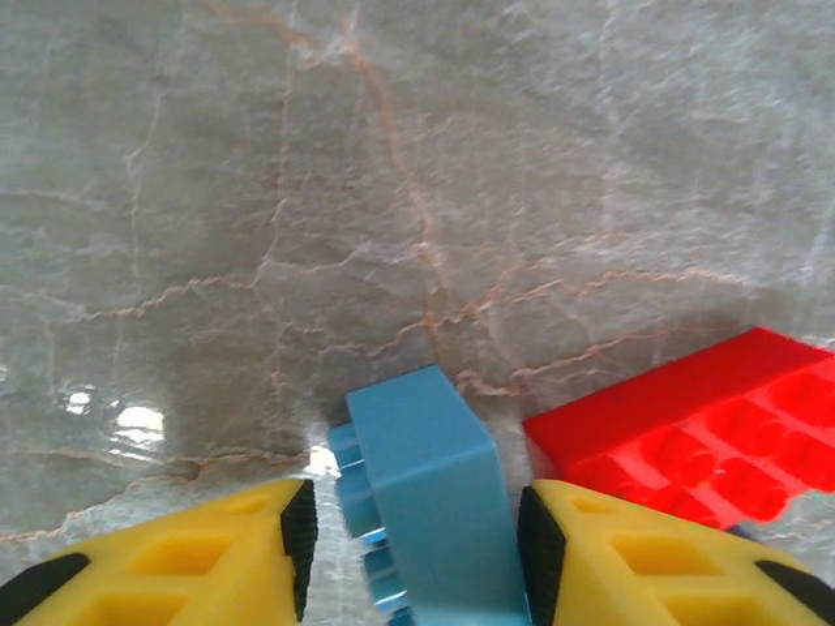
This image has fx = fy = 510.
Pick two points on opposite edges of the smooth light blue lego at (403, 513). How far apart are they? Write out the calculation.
Real size ~ 2.7 cm
Endpoints: (347, 528), (505, 489)
Size in pixels = sqrt((505 - 347)**2 + (528 - 489)**2) = 163 px
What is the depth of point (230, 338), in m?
0.092
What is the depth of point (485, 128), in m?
0.092
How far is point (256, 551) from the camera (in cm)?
6.5
